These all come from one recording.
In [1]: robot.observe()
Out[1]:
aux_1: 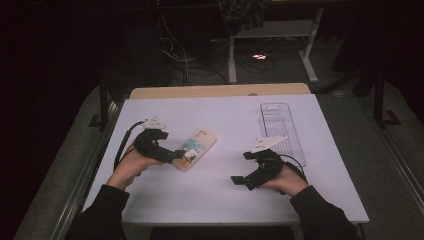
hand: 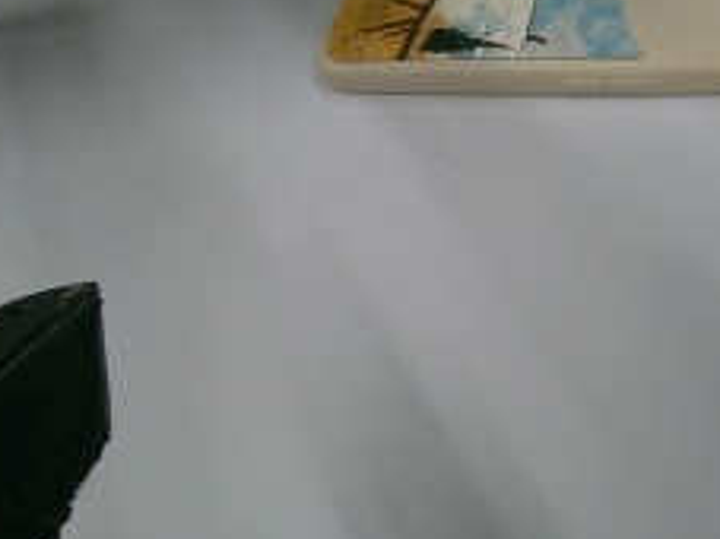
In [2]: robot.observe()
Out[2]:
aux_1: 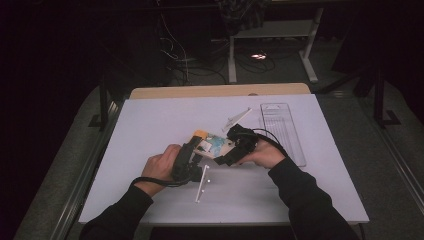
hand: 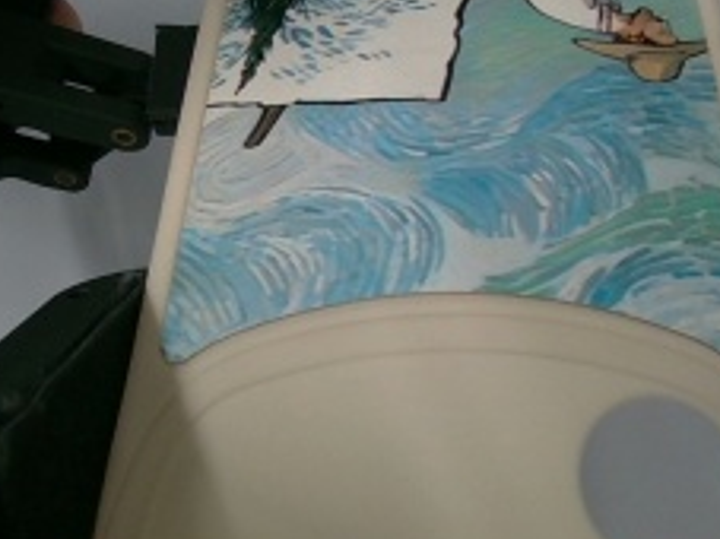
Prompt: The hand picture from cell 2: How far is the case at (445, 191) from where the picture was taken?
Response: ~7.7 centimeters

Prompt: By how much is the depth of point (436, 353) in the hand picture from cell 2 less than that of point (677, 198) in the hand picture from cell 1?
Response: 12.8 centimeters

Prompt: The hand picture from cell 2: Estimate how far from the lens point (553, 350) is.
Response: ~6.9 centimeters

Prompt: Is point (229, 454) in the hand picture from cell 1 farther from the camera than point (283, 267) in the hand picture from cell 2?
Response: Yes

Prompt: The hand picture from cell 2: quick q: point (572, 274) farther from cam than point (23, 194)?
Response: No

